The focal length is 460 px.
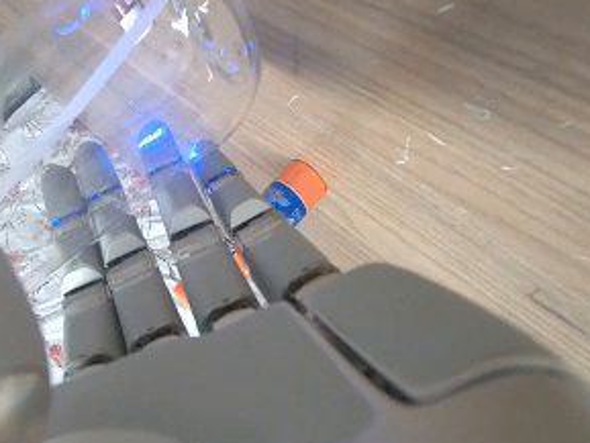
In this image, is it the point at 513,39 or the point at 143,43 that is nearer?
the point at 143,43

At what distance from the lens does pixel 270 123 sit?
277 millimetres

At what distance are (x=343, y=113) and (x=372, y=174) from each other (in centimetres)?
3.6

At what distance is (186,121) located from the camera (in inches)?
5.42

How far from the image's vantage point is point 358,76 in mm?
199

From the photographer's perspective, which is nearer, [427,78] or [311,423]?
[311,423]

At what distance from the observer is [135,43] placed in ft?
0.409

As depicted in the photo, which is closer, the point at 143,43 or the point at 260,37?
the point at 143,43

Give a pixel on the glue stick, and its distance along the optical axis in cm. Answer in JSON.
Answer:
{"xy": [292, 186], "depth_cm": 27.9}

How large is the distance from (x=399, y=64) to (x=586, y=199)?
0.067 metres

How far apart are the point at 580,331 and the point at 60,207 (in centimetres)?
21.2

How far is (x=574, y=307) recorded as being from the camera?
0.723ft

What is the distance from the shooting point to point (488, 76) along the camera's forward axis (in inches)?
6.42

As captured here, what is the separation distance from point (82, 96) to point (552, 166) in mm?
145

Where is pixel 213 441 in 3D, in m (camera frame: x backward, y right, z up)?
(-0.060, -0.011, -0.027)

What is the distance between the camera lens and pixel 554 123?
0.532ft

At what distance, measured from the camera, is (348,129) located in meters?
0.231

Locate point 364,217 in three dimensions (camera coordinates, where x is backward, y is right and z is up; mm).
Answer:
(-283, 35, 2)
